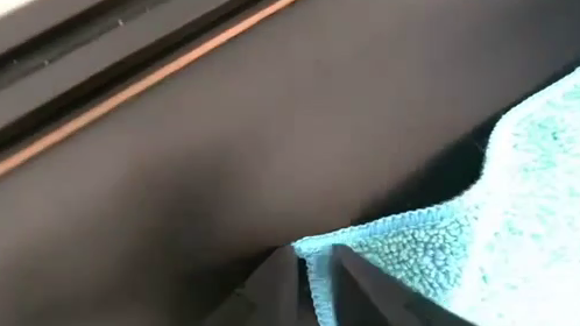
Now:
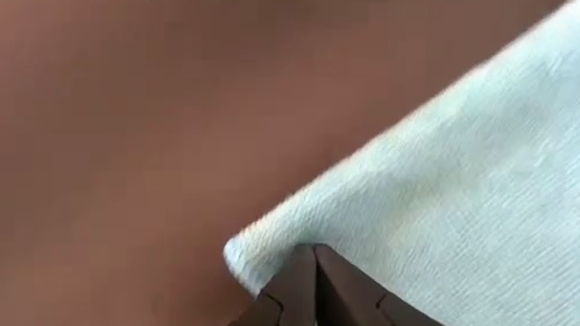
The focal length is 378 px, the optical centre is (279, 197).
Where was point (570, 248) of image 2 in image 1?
out of view
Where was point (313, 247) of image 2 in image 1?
on the gripper
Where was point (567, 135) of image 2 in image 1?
out of view
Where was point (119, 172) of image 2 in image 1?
out of view
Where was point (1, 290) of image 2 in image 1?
out of view
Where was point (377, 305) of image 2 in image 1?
on the gripper
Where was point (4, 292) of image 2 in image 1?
out of view
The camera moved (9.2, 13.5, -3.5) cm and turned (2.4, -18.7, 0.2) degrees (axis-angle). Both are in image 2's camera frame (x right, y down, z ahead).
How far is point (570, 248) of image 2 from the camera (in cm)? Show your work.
Same point in image 1: out of view, so can't triangulate
Depth by eye ≈ 11.8 cm
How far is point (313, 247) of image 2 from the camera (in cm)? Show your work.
Same point in image 1: it moves with the camera, so can't triangulate
Depth by eye ≈ 10.4 cm
